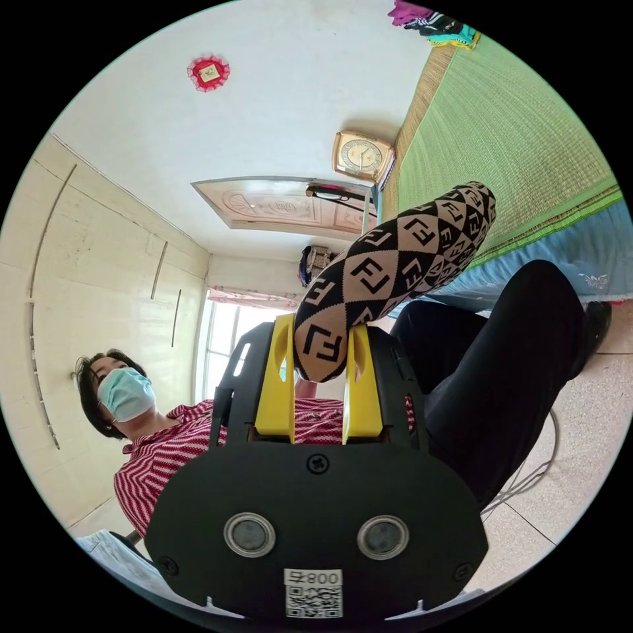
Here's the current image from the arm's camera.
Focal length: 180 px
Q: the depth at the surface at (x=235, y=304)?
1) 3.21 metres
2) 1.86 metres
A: 1
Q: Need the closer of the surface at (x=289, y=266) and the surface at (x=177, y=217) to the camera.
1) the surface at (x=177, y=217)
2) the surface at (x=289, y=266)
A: 1
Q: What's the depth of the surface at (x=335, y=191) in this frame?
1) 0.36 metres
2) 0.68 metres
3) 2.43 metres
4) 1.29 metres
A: 4
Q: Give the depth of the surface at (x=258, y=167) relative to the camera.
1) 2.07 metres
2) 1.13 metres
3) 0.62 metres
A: 2
